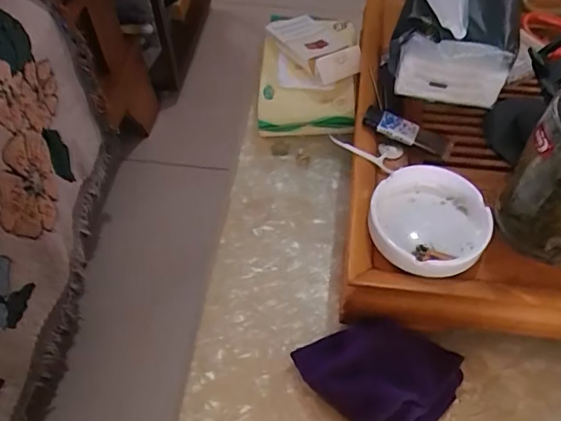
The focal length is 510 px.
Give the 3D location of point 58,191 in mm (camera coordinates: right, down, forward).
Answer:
(-311, -27, 729)

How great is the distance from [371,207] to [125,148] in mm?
780

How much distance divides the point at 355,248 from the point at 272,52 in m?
0.256

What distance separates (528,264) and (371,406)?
153 mm

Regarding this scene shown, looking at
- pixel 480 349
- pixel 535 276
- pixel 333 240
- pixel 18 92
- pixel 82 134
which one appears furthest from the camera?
pixel 82 134

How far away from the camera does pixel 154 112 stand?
3.587 ft

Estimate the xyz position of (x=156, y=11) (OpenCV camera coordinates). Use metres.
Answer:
(-0.271, -0.435, 1.119)

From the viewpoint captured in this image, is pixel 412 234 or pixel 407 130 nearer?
pixel 412 234

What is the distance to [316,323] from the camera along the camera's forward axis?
42.4cm

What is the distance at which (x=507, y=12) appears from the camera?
42.0 cm

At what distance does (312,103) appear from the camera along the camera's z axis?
0.516 m

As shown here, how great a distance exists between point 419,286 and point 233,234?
7.28 inches

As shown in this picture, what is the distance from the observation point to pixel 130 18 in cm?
120.4

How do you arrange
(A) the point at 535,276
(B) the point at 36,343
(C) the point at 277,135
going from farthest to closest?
(B) the point at 36,343 → (C) the point at 277,135 → (A) the point at 535,276

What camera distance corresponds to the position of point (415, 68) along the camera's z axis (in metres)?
0.409

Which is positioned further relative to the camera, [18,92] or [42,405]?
[42,405]

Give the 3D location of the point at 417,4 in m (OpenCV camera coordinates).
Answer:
(0.113, -0.170, 0.412)

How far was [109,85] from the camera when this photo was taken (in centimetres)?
89.5

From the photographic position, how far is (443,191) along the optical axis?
39.7 centimetres

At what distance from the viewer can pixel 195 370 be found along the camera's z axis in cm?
40.3

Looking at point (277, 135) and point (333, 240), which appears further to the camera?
point (277, 135)

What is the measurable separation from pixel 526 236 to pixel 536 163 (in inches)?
2.29

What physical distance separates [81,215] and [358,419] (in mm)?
605
